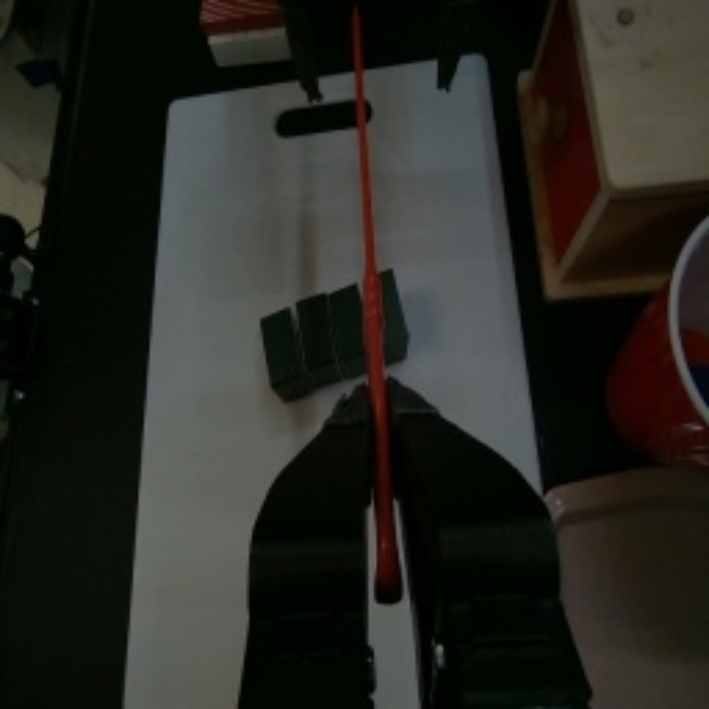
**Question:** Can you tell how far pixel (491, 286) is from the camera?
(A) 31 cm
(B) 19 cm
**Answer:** (A)

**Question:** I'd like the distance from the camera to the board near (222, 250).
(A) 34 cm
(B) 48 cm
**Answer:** (A)

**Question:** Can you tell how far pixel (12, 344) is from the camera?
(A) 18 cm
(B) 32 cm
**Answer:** (B)

